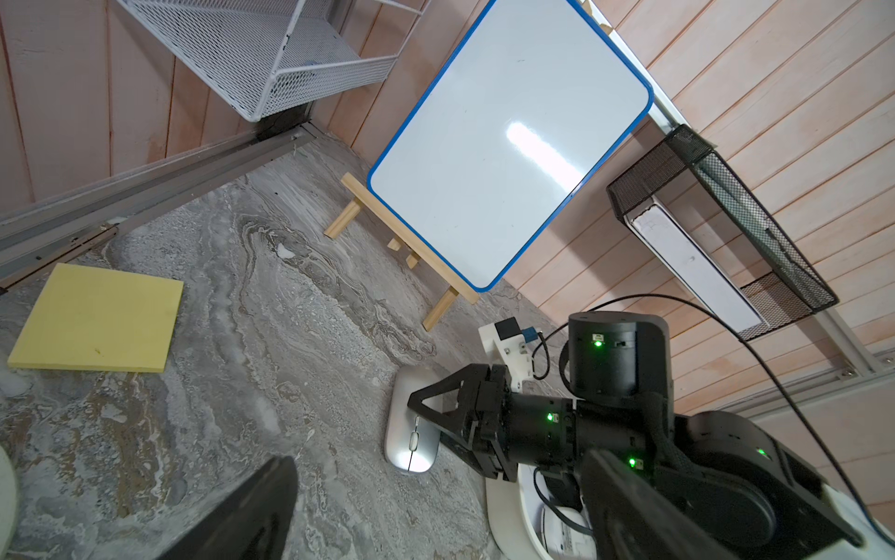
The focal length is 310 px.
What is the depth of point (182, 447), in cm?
22.3
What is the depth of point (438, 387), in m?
0.27
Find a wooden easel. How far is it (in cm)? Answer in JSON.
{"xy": [365, 201], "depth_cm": 38.3}
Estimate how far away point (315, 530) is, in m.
0.24
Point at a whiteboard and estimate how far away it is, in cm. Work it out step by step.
Position in the image: (536, 98)
Opposite edges: (441, 70), (576, 190)
Span in the image = sqrt((576 - 441)^2 + (190 - 70)^2) = 181 px
Actual span ≈ 20.6 cm
Depth = focal length * actual span / span in the image = 310 * 20.6 / 181 = 35.3 cm
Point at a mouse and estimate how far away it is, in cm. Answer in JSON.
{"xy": [411, 434], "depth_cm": 30.9}
